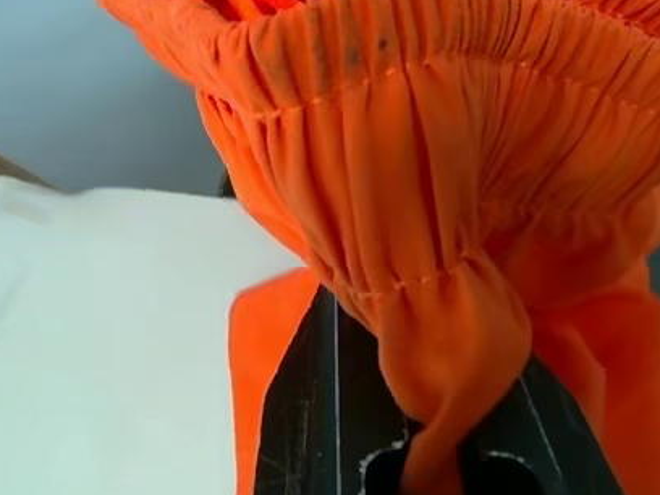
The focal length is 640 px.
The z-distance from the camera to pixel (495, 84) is 7 centimeters.
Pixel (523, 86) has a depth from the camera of 7 centimeters.
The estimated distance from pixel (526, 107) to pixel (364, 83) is 2 centimeters.
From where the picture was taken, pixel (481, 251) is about 6 centimeters away.
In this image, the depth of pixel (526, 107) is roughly 7 centimeters.
